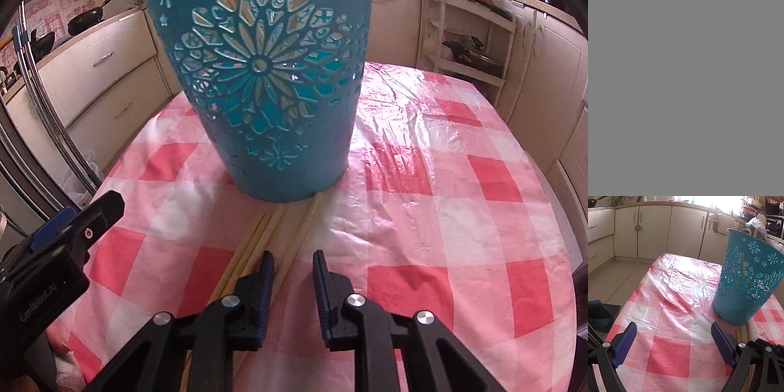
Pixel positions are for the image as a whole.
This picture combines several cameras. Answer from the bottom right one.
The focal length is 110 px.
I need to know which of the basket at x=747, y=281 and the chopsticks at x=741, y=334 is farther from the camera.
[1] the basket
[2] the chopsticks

2

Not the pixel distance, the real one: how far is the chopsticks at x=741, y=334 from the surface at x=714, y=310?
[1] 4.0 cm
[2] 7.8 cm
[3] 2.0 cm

2

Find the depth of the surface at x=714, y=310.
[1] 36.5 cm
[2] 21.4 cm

2

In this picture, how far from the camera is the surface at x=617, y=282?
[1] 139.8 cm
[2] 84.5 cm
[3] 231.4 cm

2

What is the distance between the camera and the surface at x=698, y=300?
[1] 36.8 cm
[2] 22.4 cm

2

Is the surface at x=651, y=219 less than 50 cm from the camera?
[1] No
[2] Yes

1

